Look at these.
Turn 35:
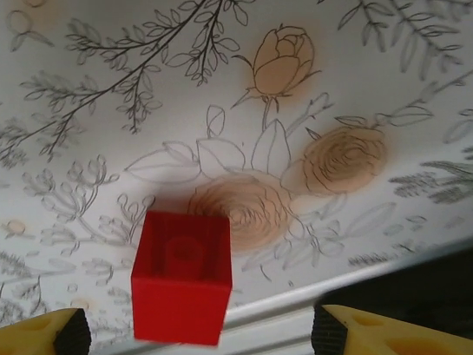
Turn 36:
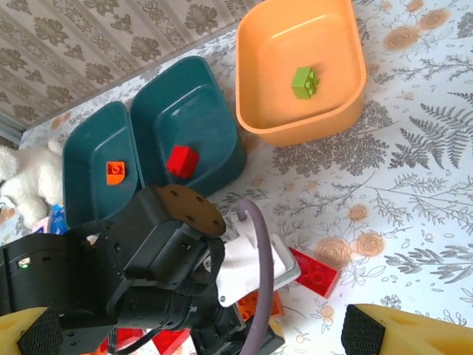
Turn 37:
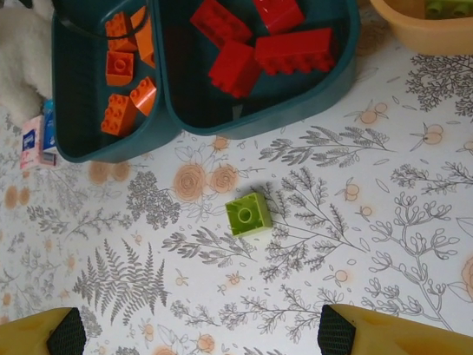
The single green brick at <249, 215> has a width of 0.036 m.
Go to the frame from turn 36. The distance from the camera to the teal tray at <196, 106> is 0.603 m.
